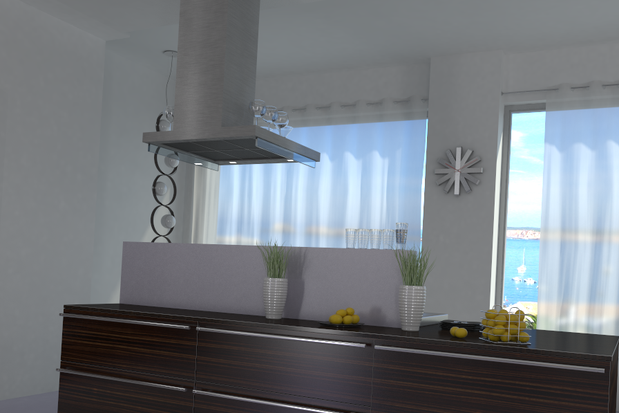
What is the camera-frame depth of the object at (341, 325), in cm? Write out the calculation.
Edges: (318, 323), (362, 325)
Actual size parallel to the image plane ≈ 24.9 cm
Size in pixels = sqrt((362 - 318)^2 + (325 - 323)^2) = 44 px
Focal length ≈ 610 px
Depth = focal length * actual size / size in pixels = 610 * 24.9 / 44 = 345.2 cm
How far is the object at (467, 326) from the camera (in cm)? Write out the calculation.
Edges: (440, 327), (482, 328)
Actual size parallel to the image plane ≈ 24.6 cm
Size in pixels = sqrt((482 - 440)^2 + (328 - 327)^2) = 42 px
Depth = focal length * actual size / size in pixels = 610 * 24.6 / 42 = 357.3 cm
